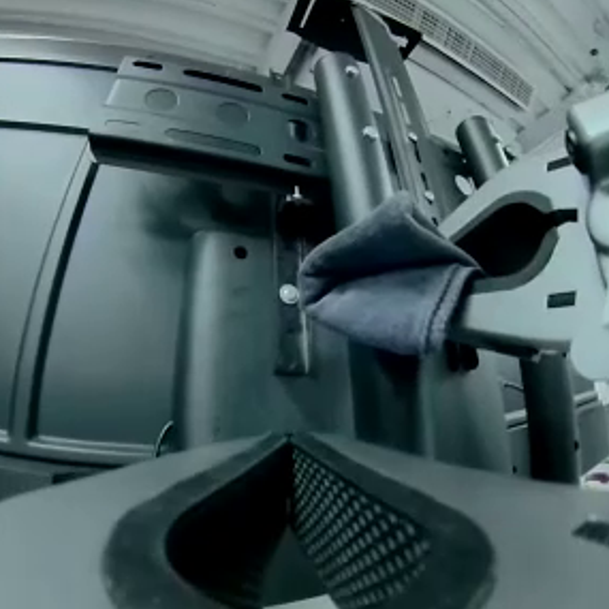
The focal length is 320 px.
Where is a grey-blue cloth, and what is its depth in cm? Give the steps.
Pixel: (387, 280)
Edges: (339, 234), (443, 341)
Size in the image = √((443 - 339)² + (341 - 234)²) = 149 px
Actual size ≈ 6.4 cm
Depth = focal length · actual size / size in the image = 320 · 6.4 / 149 = 13.7 cm
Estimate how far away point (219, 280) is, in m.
0.271
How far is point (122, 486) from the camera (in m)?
0.063
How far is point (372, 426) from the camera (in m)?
0.181
